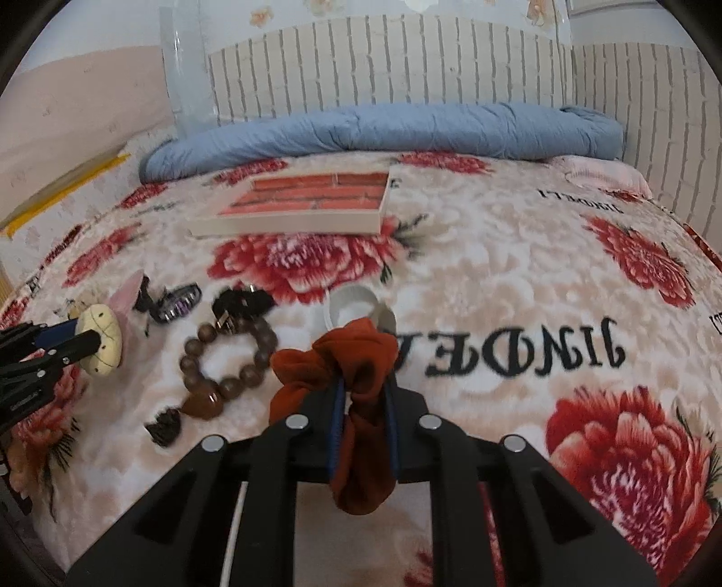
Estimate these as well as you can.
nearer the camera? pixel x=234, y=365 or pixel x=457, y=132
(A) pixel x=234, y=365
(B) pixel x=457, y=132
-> A
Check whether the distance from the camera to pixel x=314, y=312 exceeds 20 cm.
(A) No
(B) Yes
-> B
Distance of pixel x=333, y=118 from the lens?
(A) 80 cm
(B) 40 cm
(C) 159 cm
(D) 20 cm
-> A
